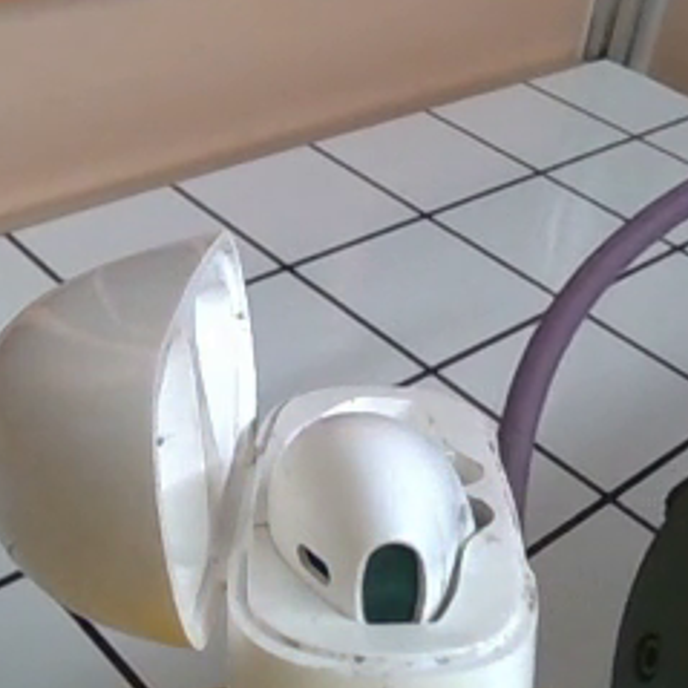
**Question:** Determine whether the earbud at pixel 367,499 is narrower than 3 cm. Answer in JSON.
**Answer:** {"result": true}

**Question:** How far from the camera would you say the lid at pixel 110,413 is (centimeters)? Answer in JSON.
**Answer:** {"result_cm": 6.7}

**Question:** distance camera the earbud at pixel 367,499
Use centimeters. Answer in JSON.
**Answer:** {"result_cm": 7.1}

